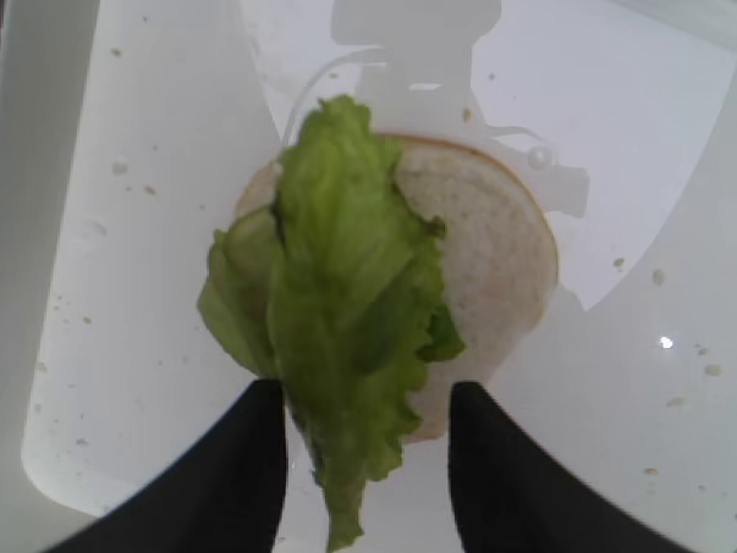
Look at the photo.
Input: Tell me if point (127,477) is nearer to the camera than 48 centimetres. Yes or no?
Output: yes
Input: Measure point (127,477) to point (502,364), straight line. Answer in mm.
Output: roughly 133 millimetres
